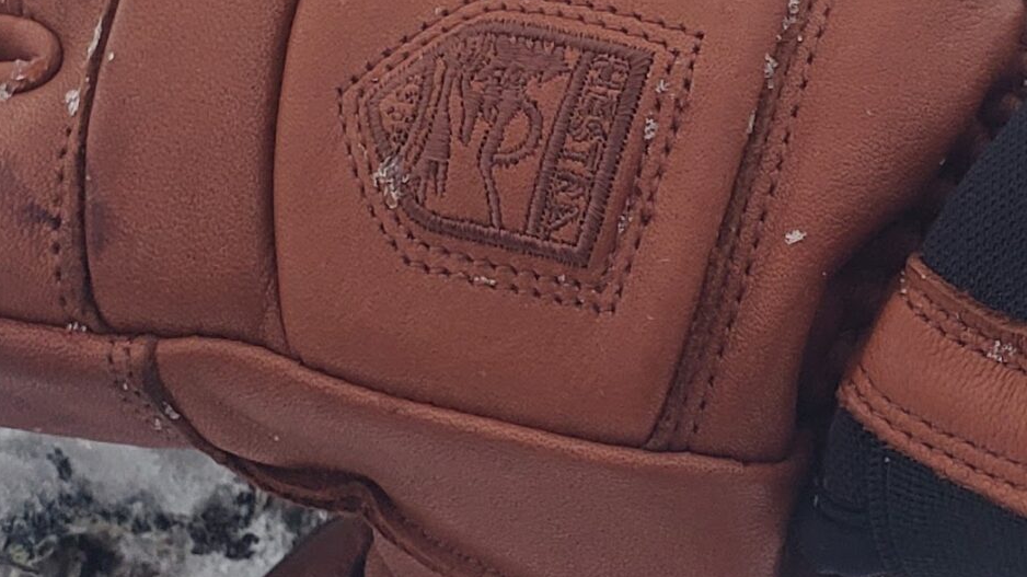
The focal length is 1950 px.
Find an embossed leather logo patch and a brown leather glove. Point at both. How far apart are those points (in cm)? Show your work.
Embossed leather logo patch: pixel (519, 141), depth ≈ 26.1 cm
Brown leather glove: pixel (406, 122), depth ≈ 26.7 cm
Gap in the image plane ≈ 1.6 cm
Depth gap = 26.7 − 26.1 = 0.6 cm
Total distance = √(gap in the image plane² + depth gap²) = √(1.6² + 0.6²) = 1.7 cm
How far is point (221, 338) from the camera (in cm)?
27.5
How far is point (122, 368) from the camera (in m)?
0.277
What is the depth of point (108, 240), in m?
0.276
